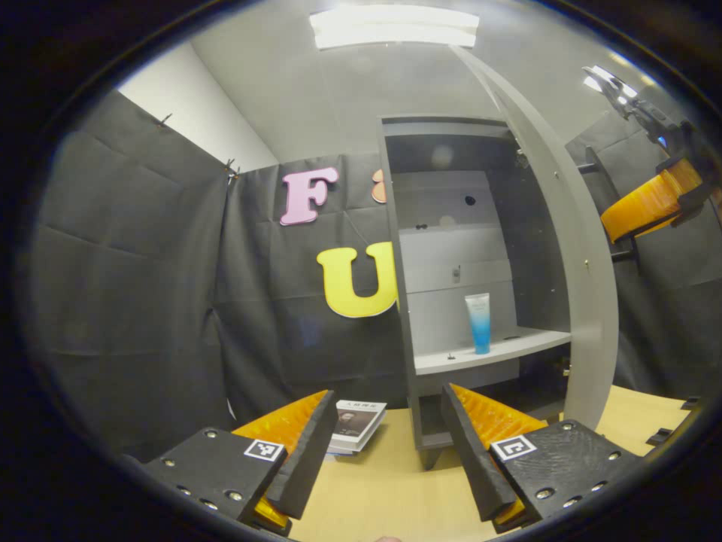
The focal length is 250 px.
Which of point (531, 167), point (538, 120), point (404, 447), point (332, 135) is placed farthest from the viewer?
point (332, 135)

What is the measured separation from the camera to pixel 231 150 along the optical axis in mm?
1630

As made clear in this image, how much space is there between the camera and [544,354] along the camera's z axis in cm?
45.8

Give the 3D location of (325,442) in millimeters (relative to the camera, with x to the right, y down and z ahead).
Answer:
(-24, 109, 102)

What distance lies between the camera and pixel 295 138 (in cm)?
231.1

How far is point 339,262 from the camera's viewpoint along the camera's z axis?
1006 millimetres

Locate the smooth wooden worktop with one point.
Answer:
(388, 490)

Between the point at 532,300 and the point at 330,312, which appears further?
the point at 330,312

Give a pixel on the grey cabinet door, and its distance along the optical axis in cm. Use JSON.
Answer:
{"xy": [584, 301], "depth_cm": 31.1}

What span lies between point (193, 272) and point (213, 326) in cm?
28.0

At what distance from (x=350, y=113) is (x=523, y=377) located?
107.02 inches

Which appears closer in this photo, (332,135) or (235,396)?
(235,396)

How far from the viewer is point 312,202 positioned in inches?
44.29

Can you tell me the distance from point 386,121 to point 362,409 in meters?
0.95

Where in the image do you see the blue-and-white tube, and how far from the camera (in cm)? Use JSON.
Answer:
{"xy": [478, 323], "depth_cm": 43.7}

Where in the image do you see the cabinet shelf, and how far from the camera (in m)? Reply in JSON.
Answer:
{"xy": [509, 348], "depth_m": 0.401}

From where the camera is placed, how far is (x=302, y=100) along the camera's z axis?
171.5cm

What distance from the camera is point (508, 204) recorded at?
63.3cm

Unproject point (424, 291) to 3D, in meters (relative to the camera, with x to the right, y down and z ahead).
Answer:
(0.195, 0.073, 0.716)

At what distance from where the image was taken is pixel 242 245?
105.1 cm

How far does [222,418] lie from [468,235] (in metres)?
1.30
